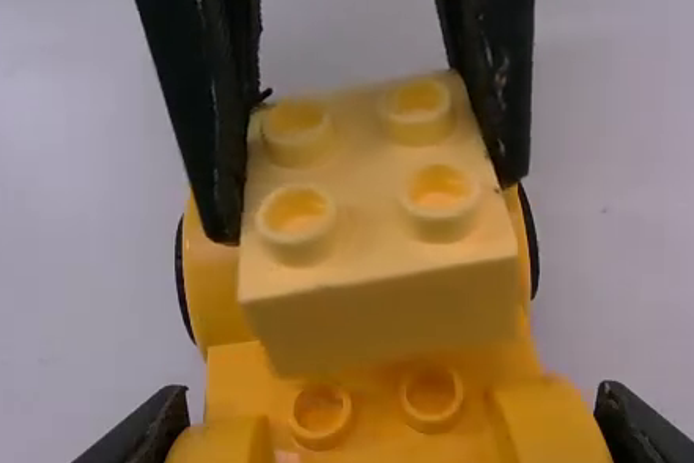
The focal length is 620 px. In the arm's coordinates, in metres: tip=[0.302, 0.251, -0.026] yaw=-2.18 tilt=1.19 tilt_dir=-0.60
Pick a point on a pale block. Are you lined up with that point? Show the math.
Pale block: at (378, 303)
Spot straight below the gripper: (398, 421)
Error right in the image ~ -0.001 m
Error up in the image ~ 0.002 m
Image right, in the arm's axes = (cos(yaw), sin(yaw)) = (cos(-2.18), sin(-2.18)) = (-0.572, -0.820)
Image up, in the arm's axes = (-sin(yaw), cos(yaw)) = (0.820, -0.572)
Move = error right * image right + error up * image up = -0.001 * (-0.572, -0.820) + 0.002 * (0.820, -0.572) = (0.002, 0.000) m
Target = tip + move = (0.302, 0.251) + (0.002, 0.000) = (0.304, 0.251) m
Distance to move = sqrt(0.002**2 + 0.000**2) = 0.002 m
Lined up (within 0.02 m)? 0.002 < 0.02, so yes
